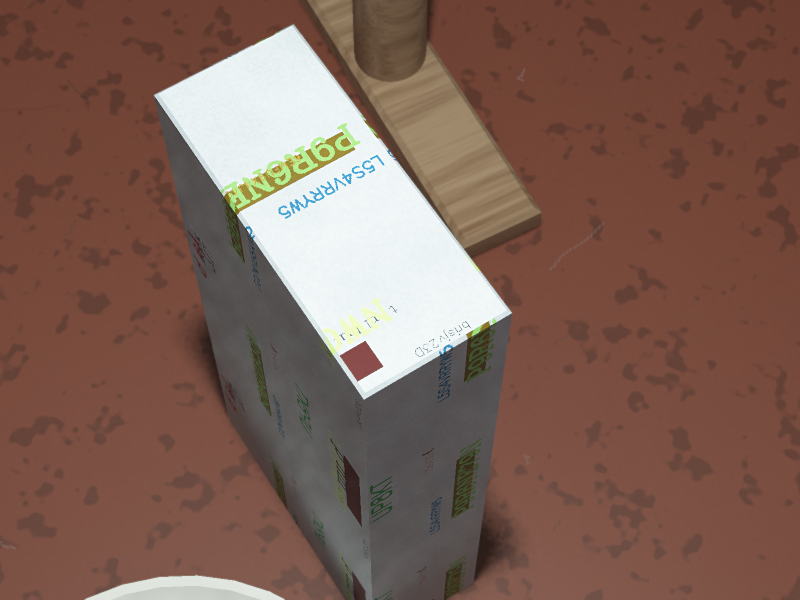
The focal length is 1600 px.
1. What is the depth value of the box at (339,320), in metres? Reply in plain English.
In this image, the depth of the box at (339,320) is roughly 0.323 m.
2. Depth of pixel (664,450) from the viewer, in metres? Reply in plain English.
In camera coordinates, pixel (664,450) has a depth of 0.505 m.
3. Please tell me the depth of pixel (207,307) as seen from the camera. Give it in metres. Reply in plain English.
The depth of pixel (207,307) is 0.432 m.
4. depth of pixel (324,325)
Give it in metres. Reply in plain English.
The z-distance from the camera to pixel (324,325) is 0.322 m.
5. How far is pixel (179,248) from where the picture was taken, in metres? Reply in plain English.
The distance between the lens and pixel (179,248) is 0.538 m.
6. Let me check the distance from the box at (339,320) to pixel (179,248). Give it in metres. Reply in plain English.
Pixel (179,248) lies at a distance from the box at (339,320) of about 0.225 m.
